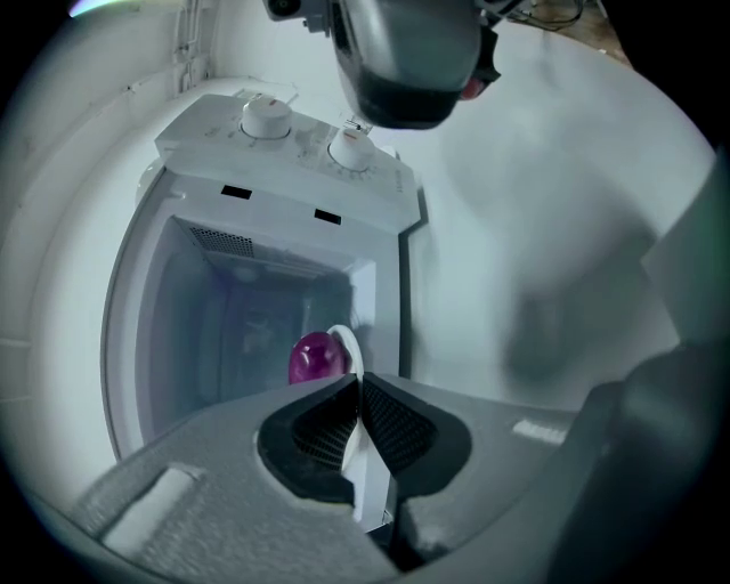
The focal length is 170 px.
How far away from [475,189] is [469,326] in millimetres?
121

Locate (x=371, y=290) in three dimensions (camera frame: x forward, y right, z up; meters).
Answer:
(0.169, 0.008, -0.001)

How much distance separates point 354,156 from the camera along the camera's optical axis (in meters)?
0.123

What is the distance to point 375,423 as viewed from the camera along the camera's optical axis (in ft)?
0.295

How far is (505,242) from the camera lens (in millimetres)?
104

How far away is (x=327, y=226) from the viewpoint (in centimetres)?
14.5

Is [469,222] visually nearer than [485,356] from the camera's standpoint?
No

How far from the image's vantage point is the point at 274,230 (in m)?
0.123

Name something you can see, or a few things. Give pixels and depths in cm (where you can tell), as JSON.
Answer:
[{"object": "small white plate", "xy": [357, 356]}, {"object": "purple eggplant", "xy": [311, 358], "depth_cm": 13.2}]

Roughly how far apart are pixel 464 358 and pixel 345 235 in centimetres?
14.8

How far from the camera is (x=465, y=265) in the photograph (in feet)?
0.442

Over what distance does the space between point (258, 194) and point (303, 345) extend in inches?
5.14

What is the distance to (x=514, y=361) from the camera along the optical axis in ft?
0.296

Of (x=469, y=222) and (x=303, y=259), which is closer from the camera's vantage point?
(x=469, y=222)

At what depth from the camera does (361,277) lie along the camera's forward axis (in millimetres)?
188

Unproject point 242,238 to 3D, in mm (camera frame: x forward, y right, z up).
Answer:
(124, -100, 42)

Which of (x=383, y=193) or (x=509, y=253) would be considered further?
(x=383, y=193)

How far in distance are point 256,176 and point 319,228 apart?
68 mm
